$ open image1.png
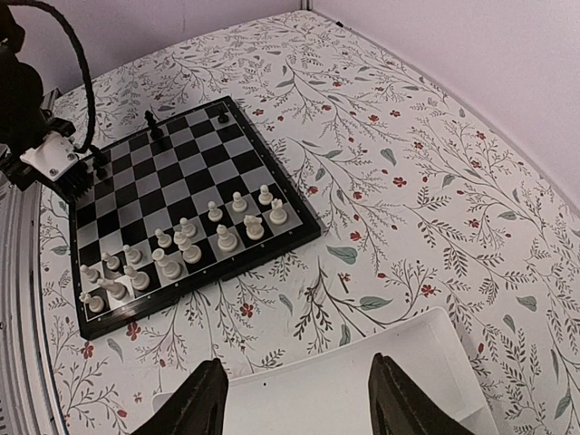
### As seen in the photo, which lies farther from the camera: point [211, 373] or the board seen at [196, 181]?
The board seen at [196, 181], I'd say.

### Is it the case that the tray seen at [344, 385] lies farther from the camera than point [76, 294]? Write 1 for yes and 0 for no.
0

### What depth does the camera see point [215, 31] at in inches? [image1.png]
Close to 28.3 in.

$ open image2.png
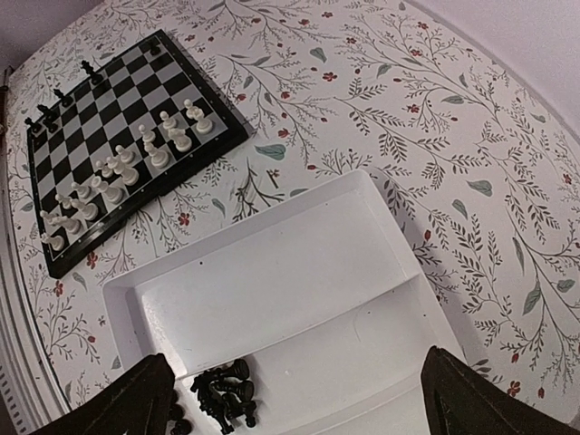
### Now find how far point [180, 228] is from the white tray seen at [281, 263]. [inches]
Best guess: 4.3 in.

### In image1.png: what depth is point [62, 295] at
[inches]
11.5 in from the camera.

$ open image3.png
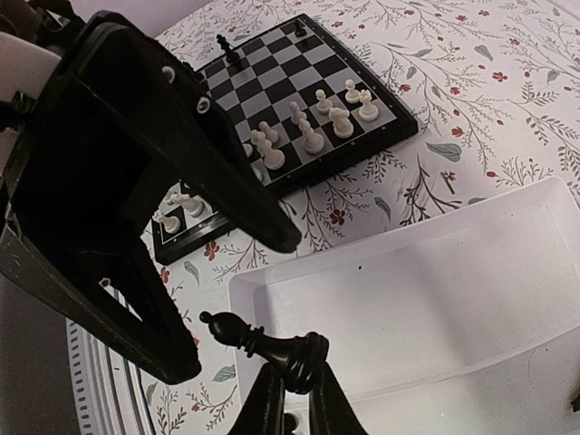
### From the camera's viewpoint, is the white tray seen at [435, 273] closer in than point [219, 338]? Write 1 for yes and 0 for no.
0

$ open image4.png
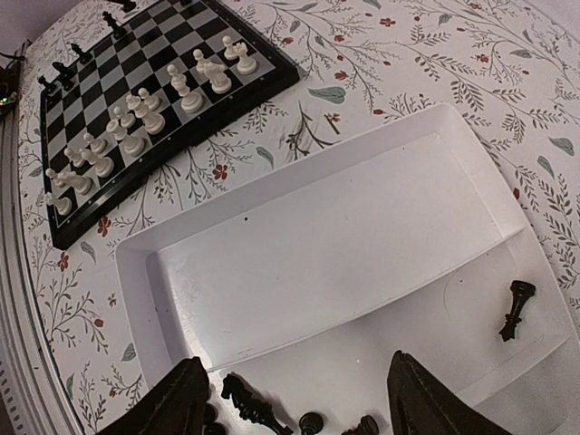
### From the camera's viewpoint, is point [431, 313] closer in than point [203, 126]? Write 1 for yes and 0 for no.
1

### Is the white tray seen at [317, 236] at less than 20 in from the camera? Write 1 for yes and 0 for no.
1

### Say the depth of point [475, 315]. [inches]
It's about 6.9 in away.

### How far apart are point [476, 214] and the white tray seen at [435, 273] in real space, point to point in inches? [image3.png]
About 2.3 in.

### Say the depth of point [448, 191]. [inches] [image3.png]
Depth: 9.1 in.

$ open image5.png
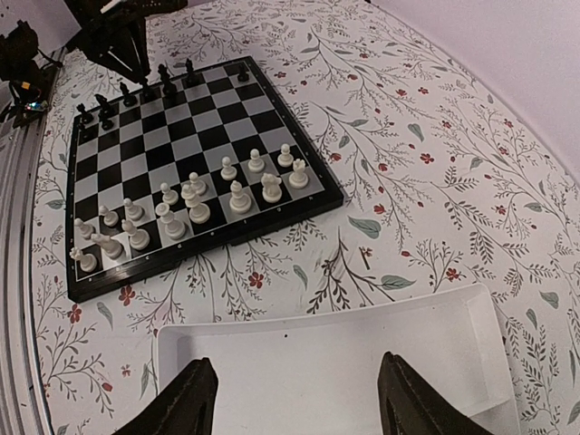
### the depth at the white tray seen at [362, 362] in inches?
I'd estimate 8.7 in.

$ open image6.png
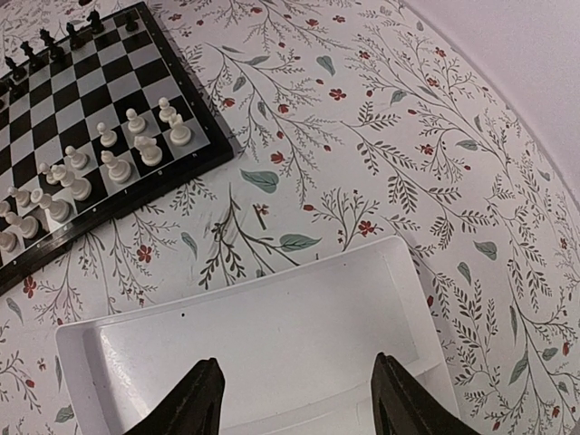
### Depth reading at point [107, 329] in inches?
I'd estimate 7.9 in.

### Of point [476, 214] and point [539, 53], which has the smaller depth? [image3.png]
Point [476, 214], I think.

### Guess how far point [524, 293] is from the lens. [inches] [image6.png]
9.8 in, roughly.

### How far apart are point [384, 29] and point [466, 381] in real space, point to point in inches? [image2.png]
Around 17.6 in, point to point.

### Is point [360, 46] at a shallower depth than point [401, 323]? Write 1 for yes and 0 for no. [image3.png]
0

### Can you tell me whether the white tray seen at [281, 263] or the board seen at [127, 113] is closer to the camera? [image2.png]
Looks like the white tray.

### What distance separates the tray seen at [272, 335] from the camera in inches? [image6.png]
Estimated at 8.4 in.

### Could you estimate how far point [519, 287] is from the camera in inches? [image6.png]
That's 9.8 in.

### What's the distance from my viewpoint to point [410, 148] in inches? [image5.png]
Roughly 13.4 in from the viewpoint.

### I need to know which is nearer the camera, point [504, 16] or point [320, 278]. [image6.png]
Going with point [320, 278].

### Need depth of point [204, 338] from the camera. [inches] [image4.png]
It's 7.9 in away.

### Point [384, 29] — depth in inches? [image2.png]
Estimated at 14.8 in.

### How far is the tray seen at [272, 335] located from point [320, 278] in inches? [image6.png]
Approximately 2.2 in.

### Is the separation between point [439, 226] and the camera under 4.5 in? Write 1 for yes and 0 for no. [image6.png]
0

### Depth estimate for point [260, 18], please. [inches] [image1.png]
About 29.6 in.

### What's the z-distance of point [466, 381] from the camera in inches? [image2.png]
Point [466, 381] sits about 2.7 in away.

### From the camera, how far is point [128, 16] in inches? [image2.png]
The camera is 18.4 in from point [128, 16].

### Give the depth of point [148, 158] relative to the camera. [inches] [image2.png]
12.2 in.

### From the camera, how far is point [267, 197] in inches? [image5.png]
Around 10.9 in.

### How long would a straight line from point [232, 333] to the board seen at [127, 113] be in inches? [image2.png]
11.5 in

